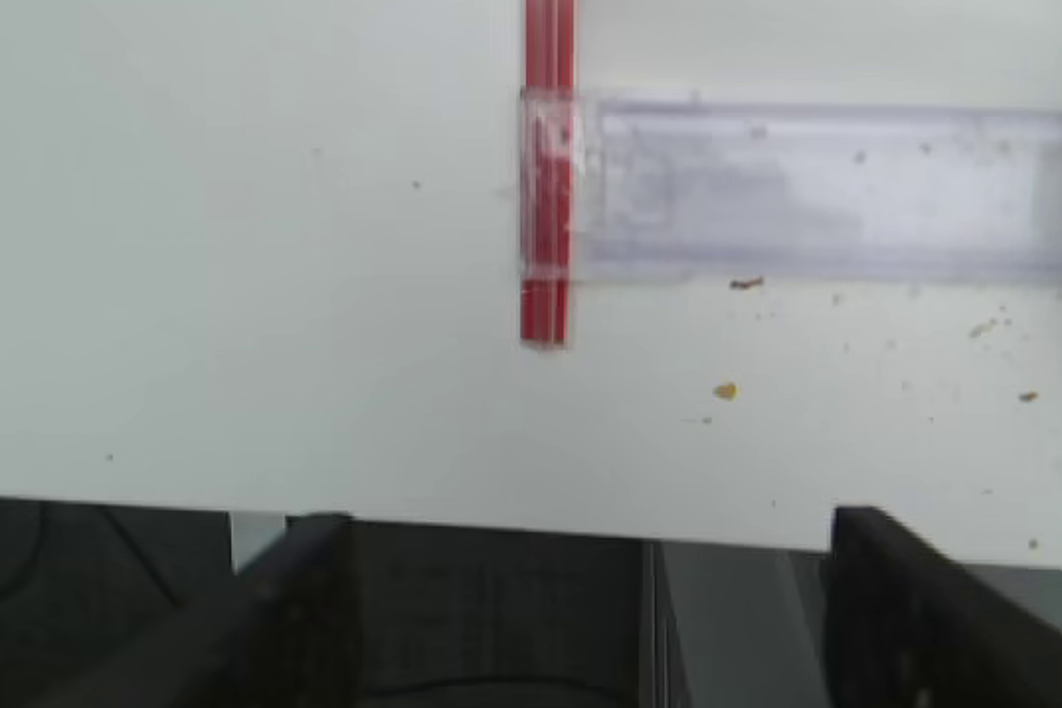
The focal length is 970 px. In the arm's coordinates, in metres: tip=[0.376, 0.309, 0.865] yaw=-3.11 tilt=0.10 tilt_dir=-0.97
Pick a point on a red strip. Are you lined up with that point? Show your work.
Red strip: at (538, 297)
Going straight down, the gripper lands at: (613, 348)
Error right in the image ≈ -0.017 m
Error up in the image ≈ 0.012 m
Image right, in the arm's axes = (cos(yaw), sin(yaw)) = (cos(-3.11), sin(-3.11)) = (-1.000, -0.032)
Image up, in the arm's axes = (-sin(yaw), cos(yaw)) = (0.032, -1.000)
Move = error right × image right + error up × image up = -0.017 × (-1.000, -0.032) + 0.012 × (0.032, -1.000) = (0.017, -0.011) m
New position = tip + move = (0.376, 0.309) + (0.017, -0.011) = (0.393, 0.298) m
Distance to move = √(0.017² + (-0.011)²) = 0.02025 m
Lined up (within 0.02 m)? 0.02025 ≥ 0.02, so no
